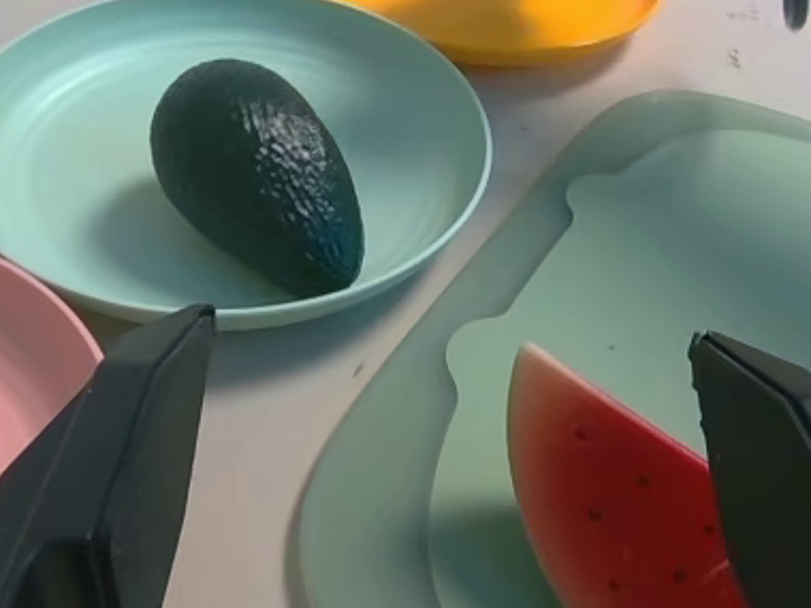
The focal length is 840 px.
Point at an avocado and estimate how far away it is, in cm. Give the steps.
Pixel: (248, 163)
Edges: (172, 85), (359, 272)
Span in the image = √((359 − 172)² + (272 − 85)²) = 264 px
Real span ≈ 8.3 cm
Distance from the camera = focal length × real span / span in the image = 840 × 8.3 / 264 = 26.4 cm
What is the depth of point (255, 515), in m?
0.214
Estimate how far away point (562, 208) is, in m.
0.311
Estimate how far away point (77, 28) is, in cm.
32.6
